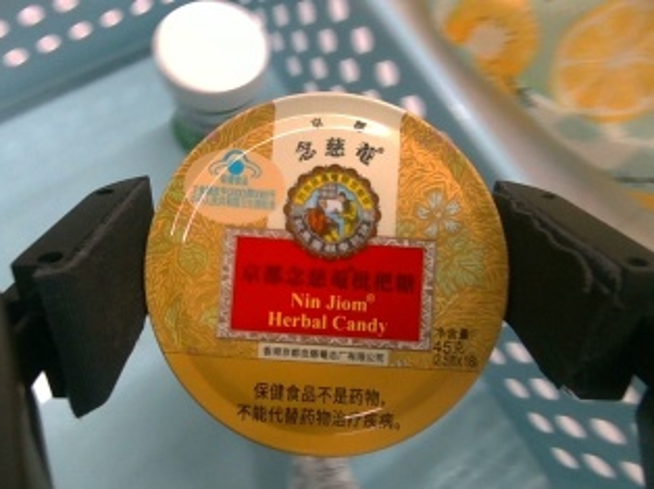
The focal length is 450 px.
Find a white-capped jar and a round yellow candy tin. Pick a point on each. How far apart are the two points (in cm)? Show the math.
White-capped jar: at (213, 55), depth: about 16.2 cm
Round yellow candy tin: at (328, 273), depth: about 8.0 cm
Gap in the image plane: about 8.2 cm
Depth gap = 16.2 - 8.0 = 8.2 cm
Straight-line distance = sqrt(gap in the image plane^2 + depth gap^2) = sqrt(8.2^2 + 8.2^2) = 11.6 cm
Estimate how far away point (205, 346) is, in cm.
7.9
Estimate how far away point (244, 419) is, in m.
0.08
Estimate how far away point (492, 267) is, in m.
0.08
